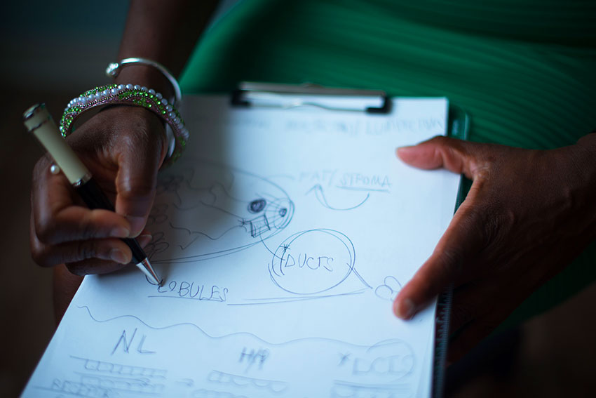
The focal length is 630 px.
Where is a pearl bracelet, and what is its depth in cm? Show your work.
Pixel: (130, 100)
Opposite edges: (71, 100), (187, 129)
Size in pixels = √((187 − 71)² + (129 − 100)²) = 120 px
Actual size ≈ 7.4 cm
Distance from the camera = focal length × actual size ÷ size in pixels = 630 × 7.4 ÷ 120 = 38.9 cm
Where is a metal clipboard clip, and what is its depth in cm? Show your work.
Pixel: (310, 97)
Opposite edges: (233, 93), (390, 102)
Size in pixels = √((390 − 233)² + (102 − 93)²) = 157 px
Actual size ≈ 11.6 cm
Distance from the camera = focal length × actual size ÷ size in pixels = 630 × 11.6 ÷ 157 = 46.5 cm
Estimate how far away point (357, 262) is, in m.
0.35
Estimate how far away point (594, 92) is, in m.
0.44
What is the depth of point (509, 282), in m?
0.38
